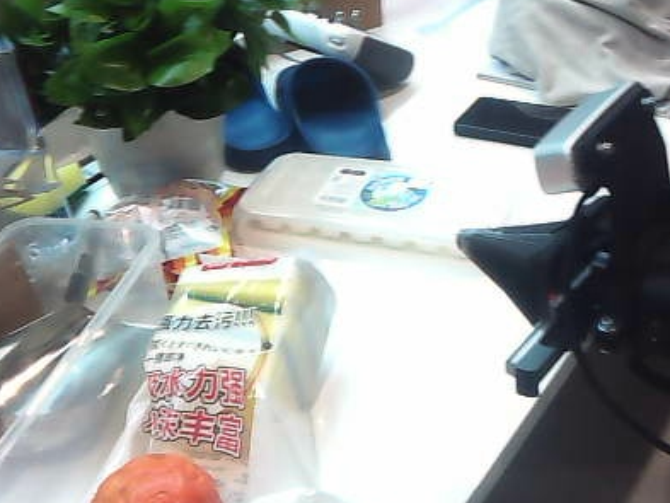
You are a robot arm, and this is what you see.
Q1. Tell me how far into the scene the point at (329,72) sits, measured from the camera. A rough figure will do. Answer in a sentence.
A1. The point at (329,72) is at a depth of 35 inches.

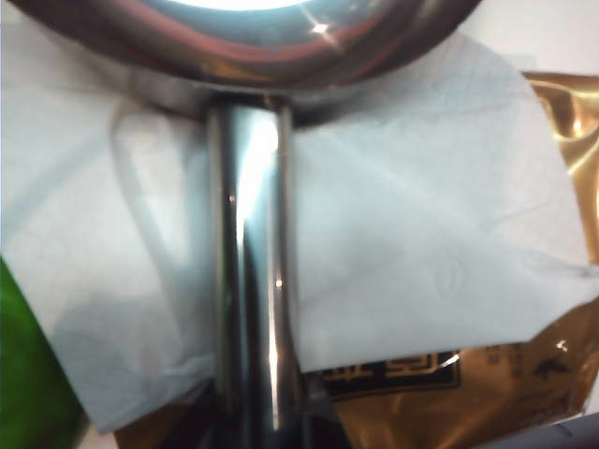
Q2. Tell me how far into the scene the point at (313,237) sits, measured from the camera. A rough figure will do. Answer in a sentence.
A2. The point at (313,237) is at a depth of 4 inches.

